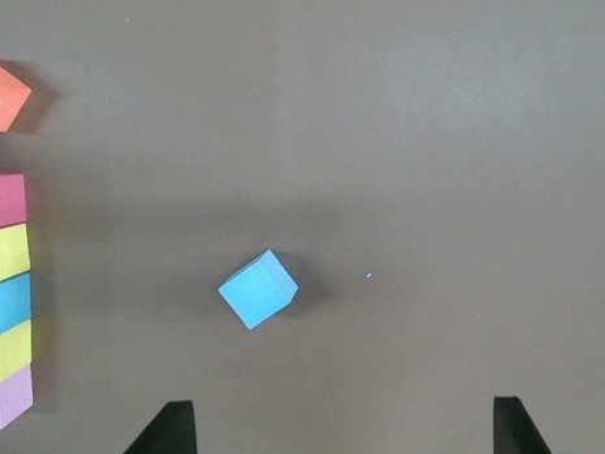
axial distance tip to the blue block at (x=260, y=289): 16.0 inches
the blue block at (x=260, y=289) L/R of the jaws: left
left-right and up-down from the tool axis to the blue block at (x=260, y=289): left 4.7 inches, down 2.5 inches
